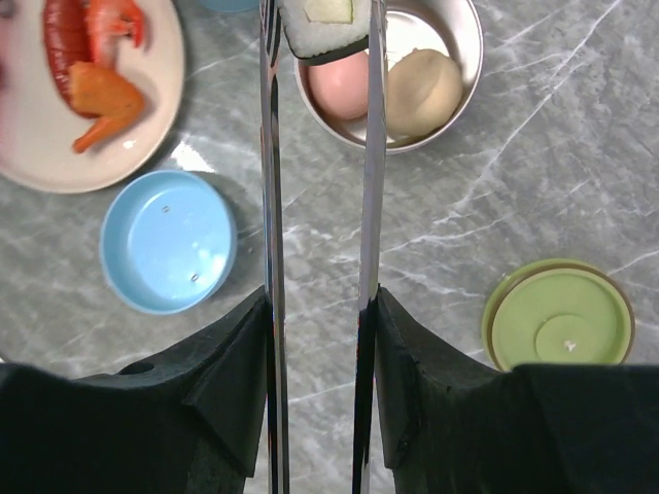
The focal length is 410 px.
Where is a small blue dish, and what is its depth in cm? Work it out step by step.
Pixel: (168, 231)
Endpoints: (116, 293), (216, 194)
Size in pixels = sqrt((216 - 116)**2 + (293 - 194)**2) = 141 px
Real size ~ 11.0 cm
Depth = focal length * real size / size in pixels = 410 * 11.0 / 141 = 32.0 cm
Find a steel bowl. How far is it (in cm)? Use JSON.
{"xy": [445, 26], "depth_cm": 27.7}
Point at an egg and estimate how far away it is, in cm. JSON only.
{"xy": [337, 82], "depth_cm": 26.9}
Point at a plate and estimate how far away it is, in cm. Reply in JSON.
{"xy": [39, 128], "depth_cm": 33.2}
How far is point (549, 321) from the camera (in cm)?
31.8
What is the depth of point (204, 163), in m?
0.333
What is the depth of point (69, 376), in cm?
37.9
